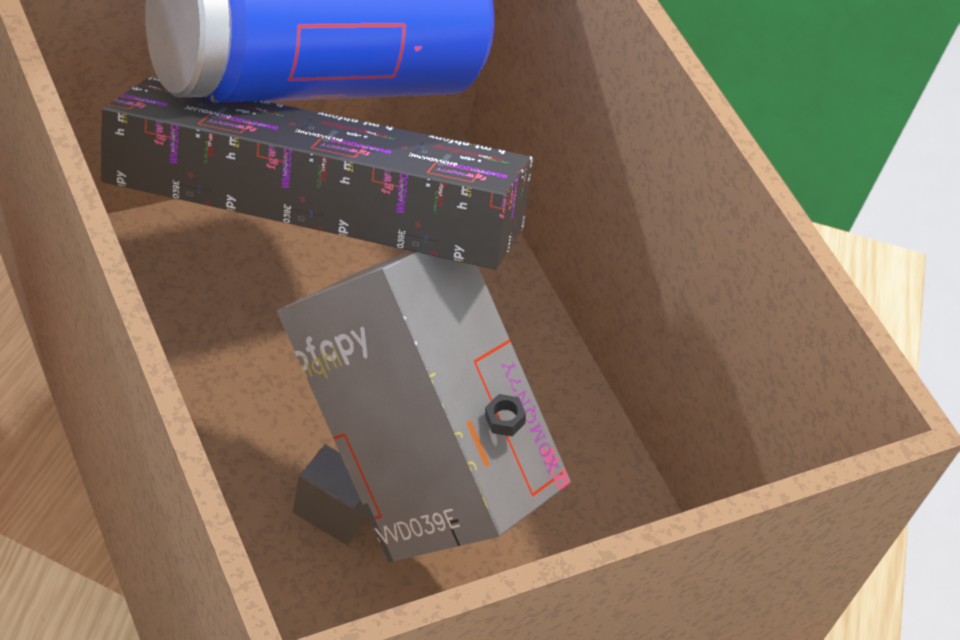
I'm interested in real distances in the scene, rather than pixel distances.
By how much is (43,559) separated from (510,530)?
0.235 meters

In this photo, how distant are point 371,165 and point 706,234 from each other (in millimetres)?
173

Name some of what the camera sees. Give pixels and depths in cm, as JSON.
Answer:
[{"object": "nut", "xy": [507, 405], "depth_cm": 75.1}, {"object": "block", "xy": [329, 497], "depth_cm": 82.6}]

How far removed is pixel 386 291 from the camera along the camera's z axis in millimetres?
731

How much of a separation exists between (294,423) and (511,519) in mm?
185

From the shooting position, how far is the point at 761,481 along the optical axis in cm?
81.3

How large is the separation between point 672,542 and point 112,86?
0.417 m

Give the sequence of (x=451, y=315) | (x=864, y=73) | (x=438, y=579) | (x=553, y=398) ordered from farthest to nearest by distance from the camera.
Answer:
(x=864, y=73)
(x=553, y=398)
(x=438, y=579)
(x=451, y=315)

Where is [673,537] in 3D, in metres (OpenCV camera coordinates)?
(0.072, 0.081, 0.628)

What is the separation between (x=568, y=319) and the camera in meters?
0.964

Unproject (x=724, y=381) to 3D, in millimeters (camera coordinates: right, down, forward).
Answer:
(120, 30, 822)

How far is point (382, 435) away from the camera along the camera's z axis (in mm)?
760

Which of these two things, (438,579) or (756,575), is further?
(438,579)

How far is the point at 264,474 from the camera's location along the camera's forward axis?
2.846 feet

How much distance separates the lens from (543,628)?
640mm

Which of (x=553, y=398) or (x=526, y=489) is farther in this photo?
(x=553, y=398)

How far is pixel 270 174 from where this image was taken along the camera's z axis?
0.750 m

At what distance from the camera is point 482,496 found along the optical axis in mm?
738
